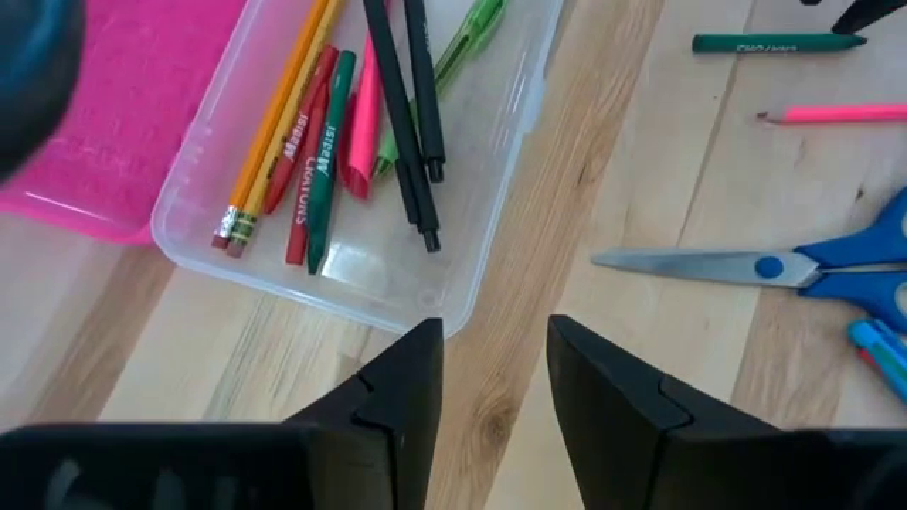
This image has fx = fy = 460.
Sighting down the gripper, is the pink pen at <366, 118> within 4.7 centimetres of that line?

no

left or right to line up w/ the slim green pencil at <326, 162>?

left

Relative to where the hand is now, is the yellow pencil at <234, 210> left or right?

left

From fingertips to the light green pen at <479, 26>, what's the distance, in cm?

17.9

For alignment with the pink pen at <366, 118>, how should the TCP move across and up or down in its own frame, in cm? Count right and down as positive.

-5.3, -4.4

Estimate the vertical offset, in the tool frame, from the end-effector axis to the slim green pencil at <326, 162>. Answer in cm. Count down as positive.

-2.6

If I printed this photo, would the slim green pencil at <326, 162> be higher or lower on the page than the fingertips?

higher

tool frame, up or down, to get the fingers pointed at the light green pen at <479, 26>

up

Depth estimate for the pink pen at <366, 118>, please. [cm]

21.4

